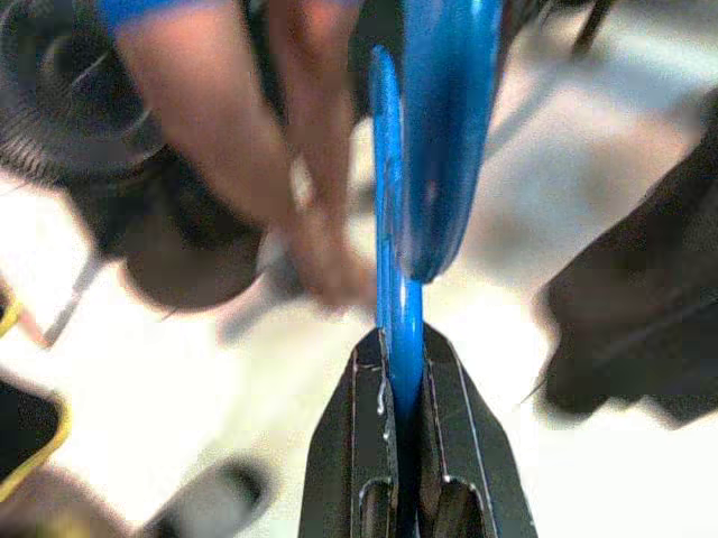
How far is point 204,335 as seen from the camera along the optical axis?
2.805ft

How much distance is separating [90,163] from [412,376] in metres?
0.66

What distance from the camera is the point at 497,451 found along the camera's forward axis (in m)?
0.07

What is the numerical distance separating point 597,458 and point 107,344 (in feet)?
2.87

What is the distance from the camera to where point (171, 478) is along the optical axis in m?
0.73

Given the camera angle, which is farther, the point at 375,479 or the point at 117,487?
the point at 117,487

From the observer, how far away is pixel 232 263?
2.997ft

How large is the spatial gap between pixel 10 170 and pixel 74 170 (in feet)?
0.22

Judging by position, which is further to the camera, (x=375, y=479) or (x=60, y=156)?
(x=60, y=156)

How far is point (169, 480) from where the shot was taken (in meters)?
0.73

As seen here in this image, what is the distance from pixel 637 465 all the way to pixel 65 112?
0.96 m

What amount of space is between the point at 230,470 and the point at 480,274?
0.57m

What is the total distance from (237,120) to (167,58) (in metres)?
0.09

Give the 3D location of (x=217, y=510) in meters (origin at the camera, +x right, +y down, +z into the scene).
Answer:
(-0.217, 0.359, 0.669)

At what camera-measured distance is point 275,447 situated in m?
0.75

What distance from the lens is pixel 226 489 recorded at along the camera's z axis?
69.9cm

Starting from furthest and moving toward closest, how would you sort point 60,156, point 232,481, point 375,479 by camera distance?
point 232,481 > point 60,156 > point 375,479

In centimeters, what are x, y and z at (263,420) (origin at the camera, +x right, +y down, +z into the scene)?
(-17.2, 26.1, 77.4)

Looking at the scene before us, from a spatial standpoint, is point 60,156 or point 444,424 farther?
point 60,156

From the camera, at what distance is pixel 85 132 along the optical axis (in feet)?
1.94

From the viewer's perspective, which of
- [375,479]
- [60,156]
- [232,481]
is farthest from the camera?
[232,481]

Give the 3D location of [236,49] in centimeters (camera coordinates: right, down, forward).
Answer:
(-12.4, -21.1, 44.1)

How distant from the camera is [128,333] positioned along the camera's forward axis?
864 mm
